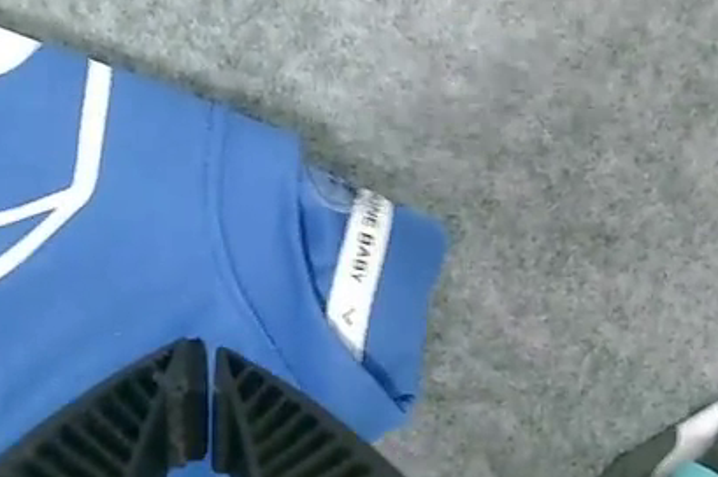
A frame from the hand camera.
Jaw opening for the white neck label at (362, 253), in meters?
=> 0.011 meters.
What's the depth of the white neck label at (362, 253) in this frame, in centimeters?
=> 20.8 centimeters.
